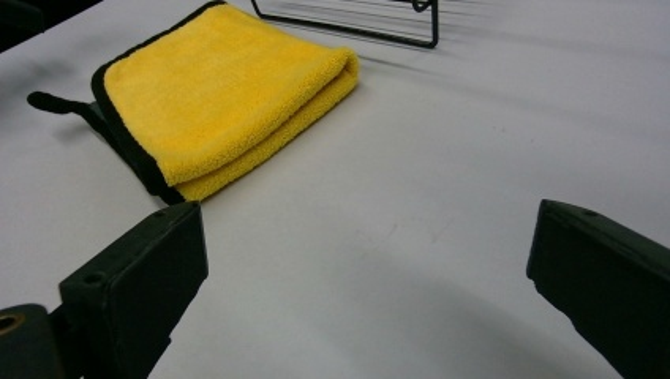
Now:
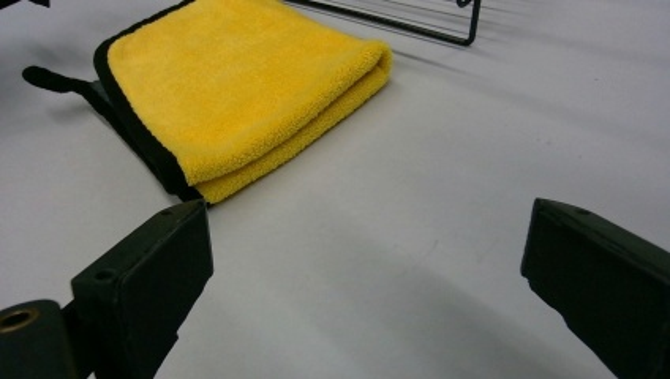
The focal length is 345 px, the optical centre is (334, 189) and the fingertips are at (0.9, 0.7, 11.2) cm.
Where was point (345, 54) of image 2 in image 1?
[315, 62]
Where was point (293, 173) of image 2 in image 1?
[268, 172]
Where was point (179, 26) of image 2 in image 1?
[169, 48]
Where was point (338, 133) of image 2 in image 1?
[311, 134]
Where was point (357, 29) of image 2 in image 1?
[328, 39]
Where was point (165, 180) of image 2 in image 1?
[147, 183]
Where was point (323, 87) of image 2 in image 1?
[292, 92]
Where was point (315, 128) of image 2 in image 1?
[287, 131]
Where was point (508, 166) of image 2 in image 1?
[468, 155]
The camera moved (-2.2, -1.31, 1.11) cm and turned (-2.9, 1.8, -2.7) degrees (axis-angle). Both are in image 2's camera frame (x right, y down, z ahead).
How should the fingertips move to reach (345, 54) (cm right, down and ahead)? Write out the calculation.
Same point in image 1: (315, 62)
Lens distortion: small
Corrected for the turn = (315, 62) rotated by (2.9, -1.8, 2.7) degrees = (310, 40)
Shift in x = 310 − 345 = -35 px
Pixels from centre = 310 − 334 = -24 px
Depth = (focal length × move right − pixels from centre × move ahead) / shift = (345 × (-2.2) − (-24) × 1.11) / (-35) = (-759 − (-26.64)) / (-35) = -732.36 / (-35) = 20.9 cm
Right of the camera = (x − centre x) × depth / focal length = (345 − 334) × 20.9 / 345 = 0.7 cm
Down from the camera = (y − centre y) × depth / focal length = (54 − 189) × 20.9 / 345 = -8.2 cm
From the fingertips = (right, down, depth) − fingertips = (0.7, -8.2, 20.9) − (0.9, 0.7, 11.2) = (-0.2, -8.9, 9.7) cm
Is that point where the fingertips would close? no
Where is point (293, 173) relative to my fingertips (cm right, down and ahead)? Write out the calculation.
Same point in image 1: (268, 172)
Lens distortion: small
Corrected for the turn = (268, 172) rotated by (2.9, -1.8, 2.7) degrees = (258, 151)
Shift in x = 258 − 293 = -35 px
Pixels from centre = 258 − 334 = -76 px
Depth = (focal length × move right − pixels from centre × move ahead) / shift = (345 × (-2.2) − (-76) × 1.11) / (-35) = (-759 − (-84.36)) / (-35) = -674.64 / (-35) = 19.3 cm
Right of the camera = (x − centre x) × depth / focal length = (293 − 334) × 19.3 / 345 = -2.3 cm
Down from the camera = (y − centre y) × depth / focal length = (173 − 189) × 19.3 / 345 = -0.9 cm
From the fingertips = (right, down, depth) − fingertips = (-2.3, -0.9, 19.3) − (0.9, 0.7, 11.2) = (-3.2, -1.6, 8.1) cm
Is that point where the fingertips would close? no
